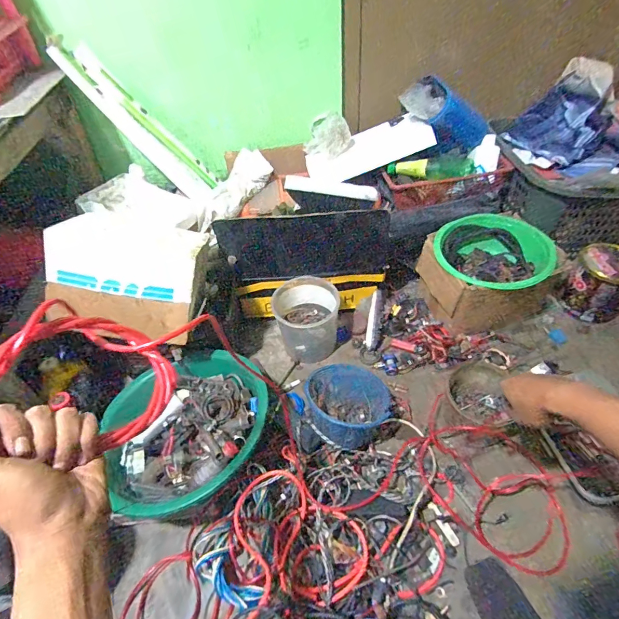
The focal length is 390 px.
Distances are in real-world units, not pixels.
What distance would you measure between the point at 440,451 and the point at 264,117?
0.920 metres

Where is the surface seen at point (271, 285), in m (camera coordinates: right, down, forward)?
(-0.098, -0.063, 1.003)

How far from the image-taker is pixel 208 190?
1.045 meters

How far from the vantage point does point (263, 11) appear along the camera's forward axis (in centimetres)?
86.4

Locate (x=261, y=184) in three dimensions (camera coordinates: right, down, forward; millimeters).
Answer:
(-133, -347, 1068)

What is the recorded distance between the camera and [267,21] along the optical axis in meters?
0.876

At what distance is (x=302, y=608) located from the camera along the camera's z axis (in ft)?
2.062

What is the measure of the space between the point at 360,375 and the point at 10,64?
97.6cm

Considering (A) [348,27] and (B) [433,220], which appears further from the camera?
(B) [433,220]

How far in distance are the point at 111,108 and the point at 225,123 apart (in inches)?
10.66

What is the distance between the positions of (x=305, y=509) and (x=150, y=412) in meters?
0.462

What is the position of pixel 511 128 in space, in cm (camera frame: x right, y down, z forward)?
(54.1, -48.5, 103.2)

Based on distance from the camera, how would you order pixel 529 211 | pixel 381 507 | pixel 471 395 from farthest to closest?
pixel 529 211 > pixel 471 395 > pixel 381 507

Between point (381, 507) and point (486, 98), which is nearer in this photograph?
point (381, 507)

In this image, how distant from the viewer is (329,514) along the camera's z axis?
705 millimetres

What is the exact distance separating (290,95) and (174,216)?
0.435m

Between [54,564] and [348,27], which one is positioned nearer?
[54,564]

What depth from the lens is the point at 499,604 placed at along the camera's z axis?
651 millimetres

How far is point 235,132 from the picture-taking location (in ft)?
3.424

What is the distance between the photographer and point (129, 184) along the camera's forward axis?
3.377 ft

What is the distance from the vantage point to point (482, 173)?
3.241 ft

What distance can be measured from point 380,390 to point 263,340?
34.4 centimetres

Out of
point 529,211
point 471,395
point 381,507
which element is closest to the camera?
point 381,507
